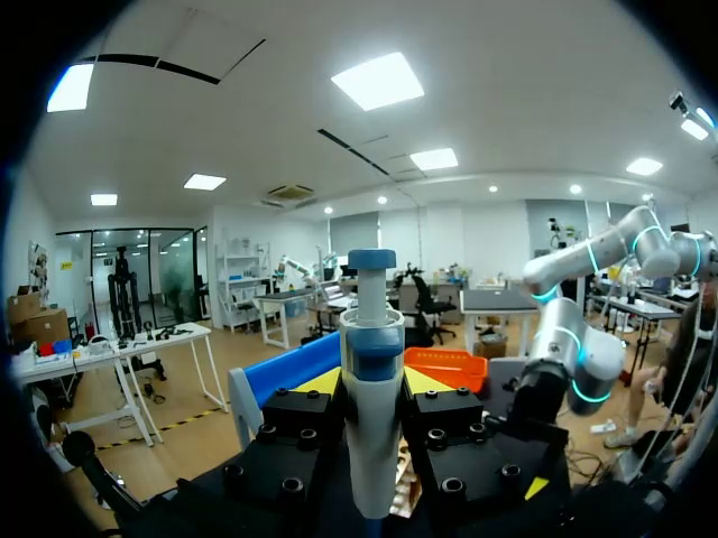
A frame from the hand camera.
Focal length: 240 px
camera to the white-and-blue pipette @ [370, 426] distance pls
3.6 inches

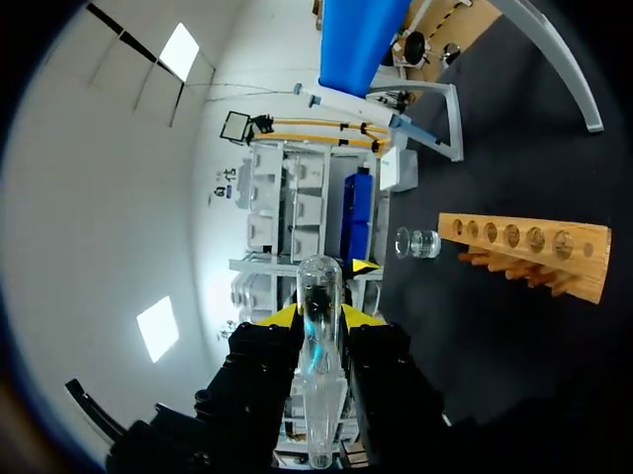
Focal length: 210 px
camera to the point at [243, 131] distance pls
59.6 inches

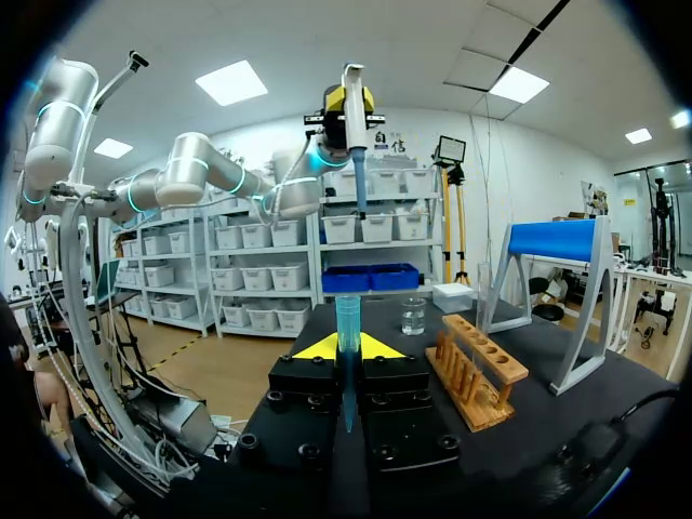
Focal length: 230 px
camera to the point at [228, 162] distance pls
22.5 inches

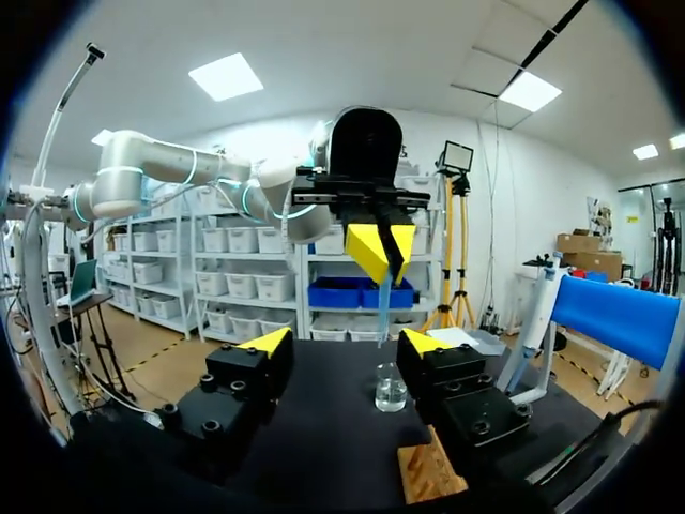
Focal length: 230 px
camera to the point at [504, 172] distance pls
86.1 inches

